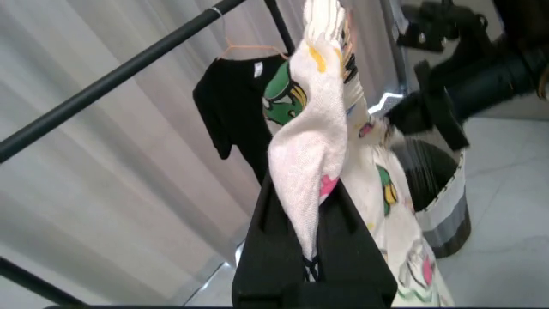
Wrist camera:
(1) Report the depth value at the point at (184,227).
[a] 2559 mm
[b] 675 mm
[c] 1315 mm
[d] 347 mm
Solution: c
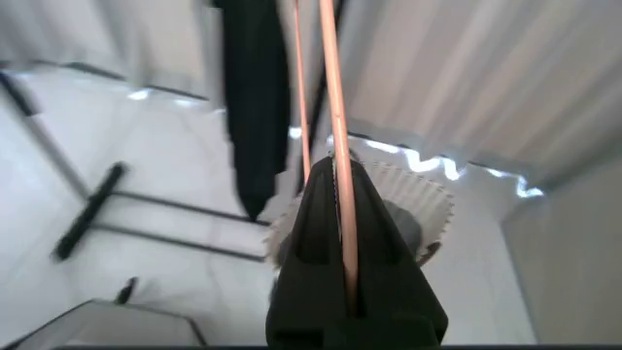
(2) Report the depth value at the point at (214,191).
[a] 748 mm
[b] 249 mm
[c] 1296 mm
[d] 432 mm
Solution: c
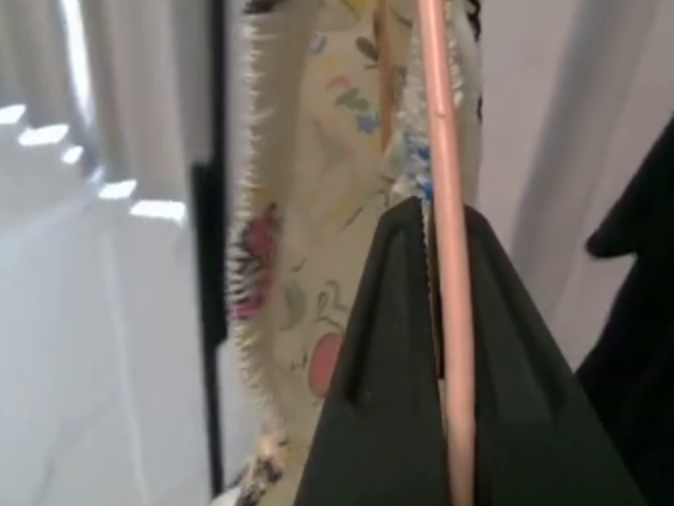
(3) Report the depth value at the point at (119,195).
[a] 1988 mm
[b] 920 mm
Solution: a
